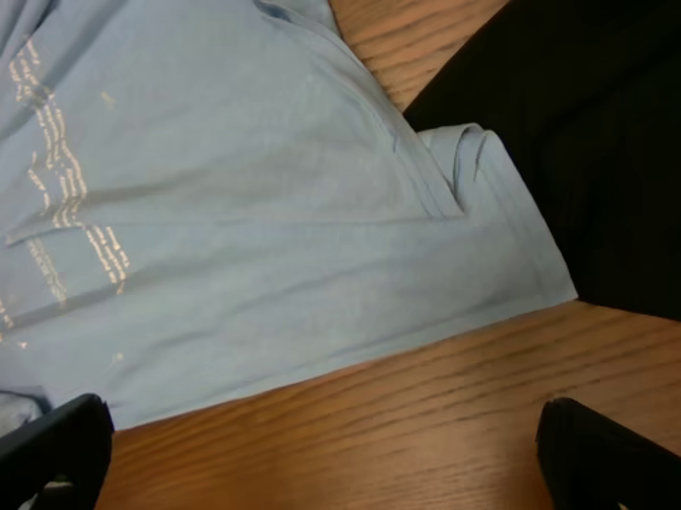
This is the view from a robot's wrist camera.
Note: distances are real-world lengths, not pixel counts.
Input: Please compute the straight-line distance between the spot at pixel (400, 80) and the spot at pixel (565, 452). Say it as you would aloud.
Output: two hundred seventeen millimetres
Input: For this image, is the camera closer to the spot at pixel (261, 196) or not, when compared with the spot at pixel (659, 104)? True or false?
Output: false
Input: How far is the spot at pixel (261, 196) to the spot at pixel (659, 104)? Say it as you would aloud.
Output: two hundred thirteen millimetres
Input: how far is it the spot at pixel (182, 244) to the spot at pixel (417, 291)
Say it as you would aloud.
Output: one hundred sixty millimetres
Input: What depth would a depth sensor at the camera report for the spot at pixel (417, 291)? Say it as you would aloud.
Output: two hundred seventy-three millimetres
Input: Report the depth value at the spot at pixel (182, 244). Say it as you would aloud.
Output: three hundred nine millimetres
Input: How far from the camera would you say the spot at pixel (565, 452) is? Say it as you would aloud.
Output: eighty-six millimetres
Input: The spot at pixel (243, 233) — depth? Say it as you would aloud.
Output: two hundred ninety-six millimetres
